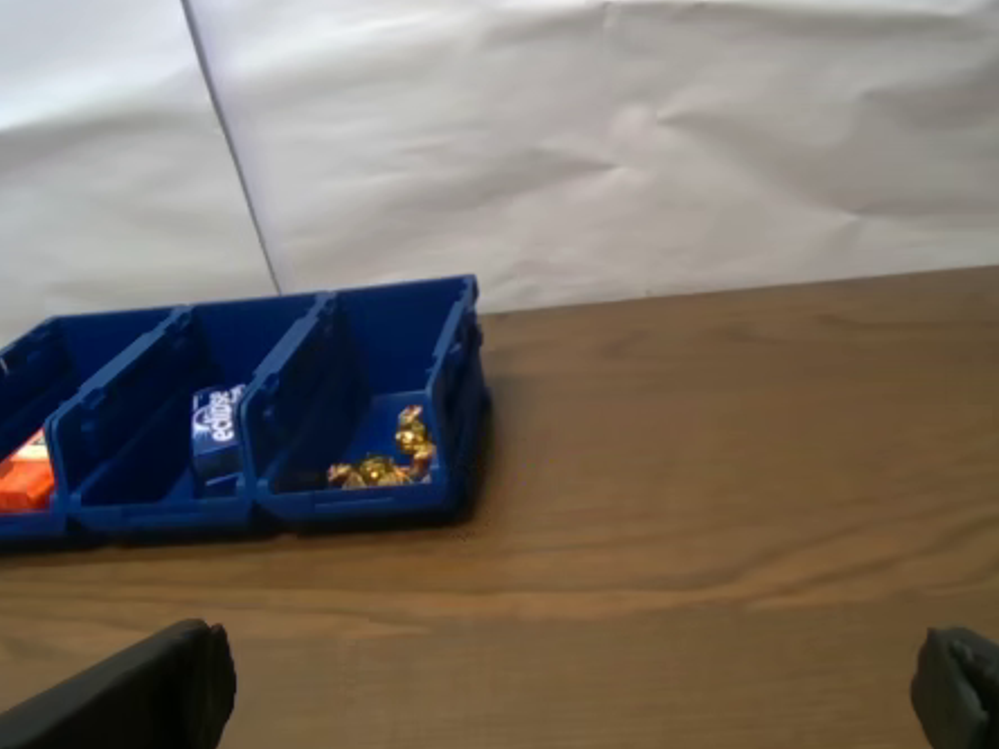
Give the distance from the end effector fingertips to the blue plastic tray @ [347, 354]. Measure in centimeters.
From the fingertips, the distance to the blue plastic tray @ [347, 354] comes to 41.0 cm.
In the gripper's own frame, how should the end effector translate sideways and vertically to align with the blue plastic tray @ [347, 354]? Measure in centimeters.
The in-plane displacement from the gripper axis to the blue plastic tray @ [347, 354] amounts to 15.8 cm left and 12.4 cm down.
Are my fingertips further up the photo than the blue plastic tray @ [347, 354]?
No.
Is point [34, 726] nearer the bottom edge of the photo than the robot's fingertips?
Yes.
